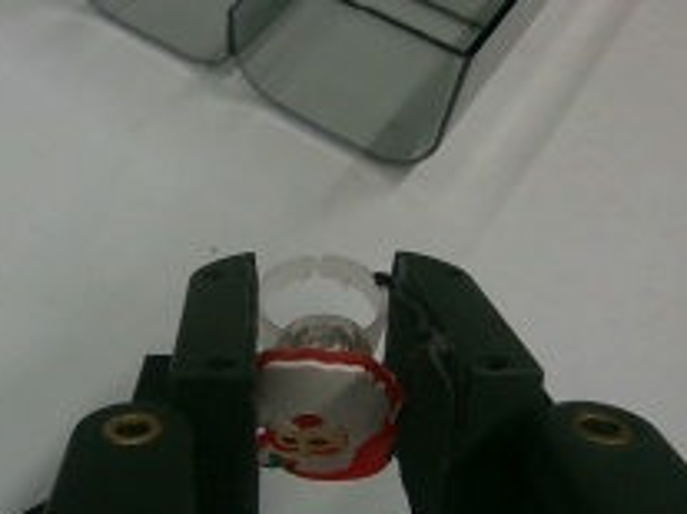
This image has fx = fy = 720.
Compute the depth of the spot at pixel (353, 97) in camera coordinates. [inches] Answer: 7.1 in.
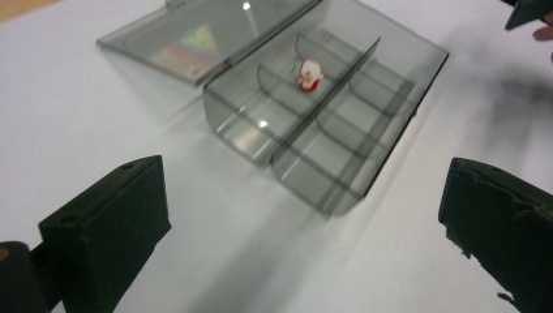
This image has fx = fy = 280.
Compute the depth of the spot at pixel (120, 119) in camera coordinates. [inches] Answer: 8.3 in.
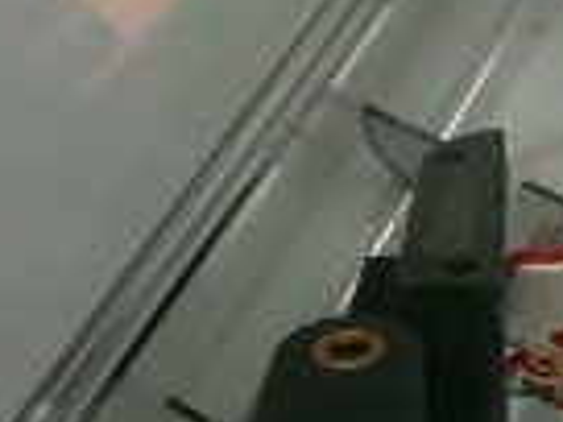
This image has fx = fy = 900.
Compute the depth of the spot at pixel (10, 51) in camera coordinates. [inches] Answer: 8.1 in.
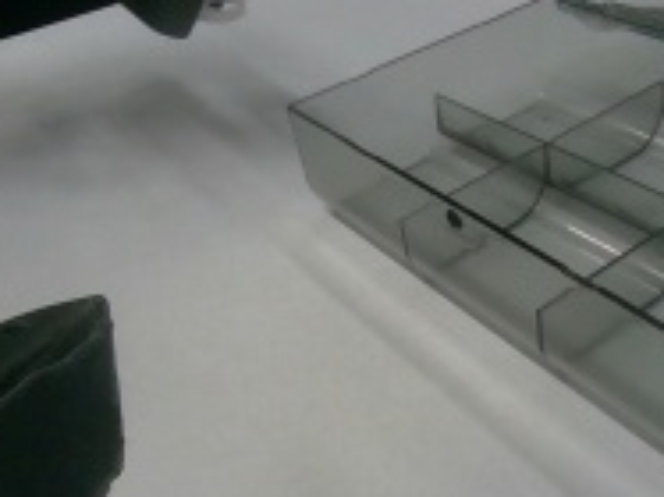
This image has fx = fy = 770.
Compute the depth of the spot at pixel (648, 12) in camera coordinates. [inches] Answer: 10.8 in.
